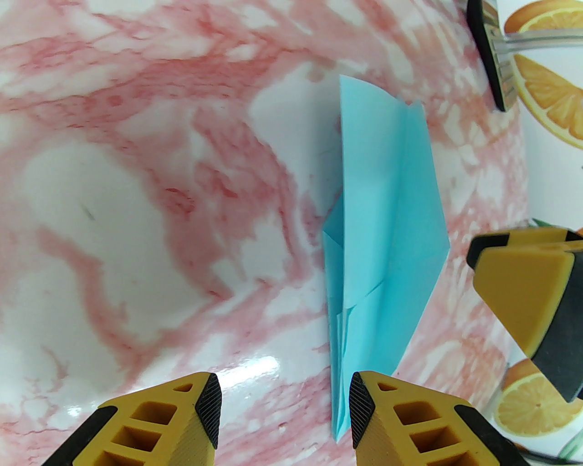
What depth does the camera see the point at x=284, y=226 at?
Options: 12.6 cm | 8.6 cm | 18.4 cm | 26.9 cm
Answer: 12.6 cm
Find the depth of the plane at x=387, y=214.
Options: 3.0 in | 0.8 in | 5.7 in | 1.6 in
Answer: 5.7 in
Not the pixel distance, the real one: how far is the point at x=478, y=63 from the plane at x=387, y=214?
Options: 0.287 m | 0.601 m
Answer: 0.287 m
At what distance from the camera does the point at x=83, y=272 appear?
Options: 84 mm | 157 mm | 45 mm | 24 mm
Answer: 84 mm
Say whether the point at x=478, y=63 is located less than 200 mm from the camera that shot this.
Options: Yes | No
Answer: No
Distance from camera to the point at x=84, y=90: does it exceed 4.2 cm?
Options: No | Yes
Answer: Yes
